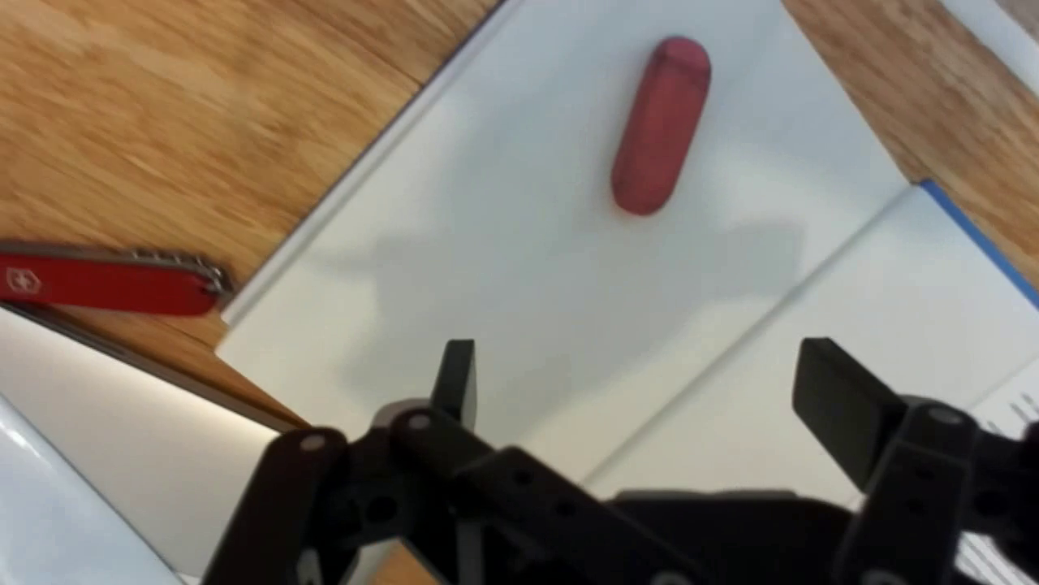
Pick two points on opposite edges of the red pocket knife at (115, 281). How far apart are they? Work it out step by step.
True size ≈ 2.4 cm
Opposite edges: (113, 310), (118, 249)
Size in pixels = √((118 − 113)² + (310 − 249)²) = 61 px
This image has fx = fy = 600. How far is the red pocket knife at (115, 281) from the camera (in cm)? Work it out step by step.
Depth = focal length × true size / size in pixels = 600 × 2.4 / 61 = 23.6 cm
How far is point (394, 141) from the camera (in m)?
0.226
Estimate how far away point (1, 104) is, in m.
0.215
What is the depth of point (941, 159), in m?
0.254
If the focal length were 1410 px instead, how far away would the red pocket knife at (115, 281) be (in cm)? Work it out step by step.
Depth = focal length × true size / size in pixels = 1410 × 2.4 / 61 = 55.5 cm
